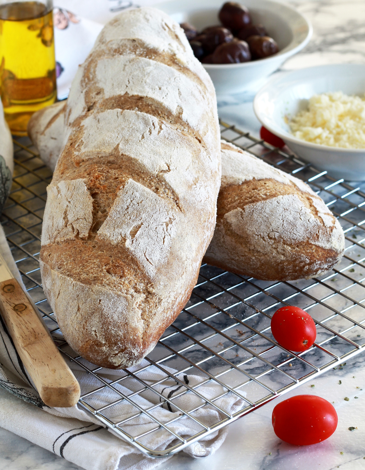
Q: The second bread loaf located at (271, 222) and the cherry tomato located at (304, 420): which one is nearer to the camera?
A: The cherry tomato is nearer.
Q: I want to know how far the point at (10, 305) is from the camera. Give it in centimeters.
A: About 49.5cm.
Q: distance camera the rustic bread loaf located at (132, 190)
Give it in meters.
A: Roughly 0.503m.
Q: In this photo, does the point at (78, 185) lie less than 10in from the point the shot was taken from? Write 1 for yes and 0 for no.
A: 0
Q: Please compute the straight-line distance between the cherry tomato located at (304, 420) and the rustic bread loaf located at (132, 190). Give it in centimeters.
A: roughly 16.6cm
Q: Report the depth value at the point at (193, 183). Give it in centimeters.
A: I'd say 53.2cm.
